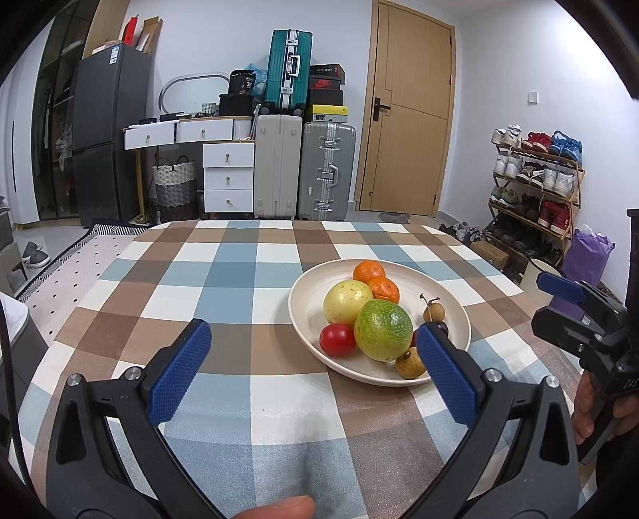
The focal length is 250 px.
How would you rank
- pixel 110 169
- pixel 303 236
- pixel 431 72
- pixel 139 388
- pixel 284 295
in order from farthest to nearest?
pixel 431 72
pixel 110 169
pixel 303 236
pixel 284 295
pixel 139 388

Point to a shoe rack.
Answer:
(535, 188)

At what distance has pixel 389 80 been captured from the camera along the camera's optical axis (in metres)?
1.724

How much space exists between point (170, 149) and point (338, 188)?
1.464 m

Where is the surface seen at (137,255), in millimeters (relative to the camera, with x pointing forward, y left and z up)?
(331, 289, -9)

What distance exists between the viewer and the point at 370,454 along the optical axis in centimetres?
12.4

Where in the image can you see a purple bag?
(589, 256)

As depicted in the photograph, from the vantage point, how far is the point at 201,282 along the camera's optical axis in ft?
0.958

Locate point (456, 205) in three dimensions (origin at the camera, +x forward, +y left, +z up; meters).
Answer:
(2.122, -1.425, 0.443)

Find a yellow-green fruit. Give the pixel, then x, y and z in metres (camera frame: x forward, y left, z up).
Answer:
[346, 302], at (0.215, -0.030, -0.046)

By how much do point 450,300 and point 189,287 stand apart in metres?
0.323

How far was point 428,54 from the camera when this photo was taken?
1.594 m

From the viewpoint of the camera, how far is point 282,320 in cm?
25.0

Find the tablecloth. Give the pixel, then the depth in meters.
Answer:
(224, 276), 0.312 meters

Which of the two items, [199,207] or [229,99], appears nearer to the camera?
[229,99]

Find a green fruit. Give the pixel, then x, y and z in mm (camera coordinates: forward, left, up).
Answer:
(382,330), at (173, -53, -61)

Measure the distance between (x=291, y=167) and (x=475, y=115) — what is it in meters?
1.787

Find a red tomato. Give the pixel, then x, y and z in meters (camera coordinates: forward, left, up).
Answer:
(338, 339), at (0.195, -0.021, -0.075)

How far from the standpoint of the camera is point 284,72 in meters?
1.276

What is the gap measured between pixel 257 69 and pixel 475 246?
6.208ft

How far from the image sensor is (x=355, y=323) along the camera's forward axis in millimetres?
196

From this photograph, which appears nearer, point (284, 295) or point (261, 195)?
point (284, 295)

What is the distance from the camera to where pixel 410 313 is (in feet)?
0.872
